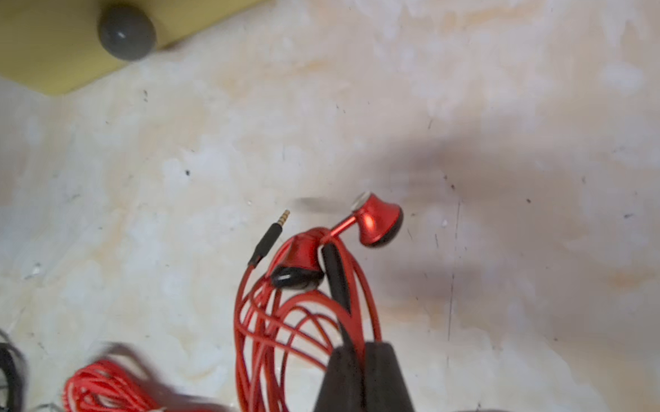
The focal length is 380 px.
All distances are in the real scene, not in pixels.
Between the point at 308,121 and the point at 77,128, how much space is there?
0.17 metres

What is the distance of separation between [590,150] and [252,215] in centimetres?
17.3

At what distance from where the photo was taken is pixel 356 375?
8.9 cm

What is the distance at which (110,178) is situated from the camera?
0.25 m

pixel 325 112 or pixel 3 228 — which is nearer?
pixel 325 112

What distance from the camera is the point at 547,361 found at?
160 mm

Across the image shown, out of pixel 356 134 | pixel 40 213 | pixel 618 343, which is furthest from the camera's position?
pixel 40 213

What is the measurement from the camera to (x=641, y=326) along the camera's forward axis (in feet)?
0.49

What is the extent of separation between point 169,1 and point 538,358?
255 mm

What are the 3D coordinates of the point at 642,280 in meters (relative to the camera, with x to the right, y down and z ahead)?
(0.131, 0.029, 0.152)

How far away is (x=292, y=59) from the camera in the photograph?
22.3cm

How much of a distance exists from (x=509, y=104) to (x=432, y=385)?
0.420 ft

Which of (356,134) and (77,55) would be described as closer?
(356,134)

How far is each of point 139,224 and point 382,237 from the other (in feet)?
0.60

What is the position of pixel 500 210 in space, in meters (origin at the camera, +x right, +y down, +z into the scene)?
(0.081, 0.001, 0.174)

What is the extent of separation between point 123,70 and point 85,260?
0.12m

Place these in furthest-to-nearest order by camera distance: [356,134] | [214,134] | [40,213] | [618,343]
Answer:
[40,213]
[214,134]
[356,134]
[618,343]

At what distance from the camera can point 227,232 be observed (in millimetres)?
220

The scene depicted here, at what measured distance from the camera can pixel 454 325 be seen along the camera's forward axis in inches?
6.86

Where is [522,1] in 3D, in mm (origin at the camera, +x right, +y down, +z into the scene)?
(102, -101, 183)

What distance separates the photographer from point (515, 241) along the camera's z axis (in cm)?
17.0

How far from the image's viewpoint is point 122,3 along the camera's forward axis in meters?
0.21

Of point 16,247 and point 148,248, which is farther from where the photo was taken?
point 16,247
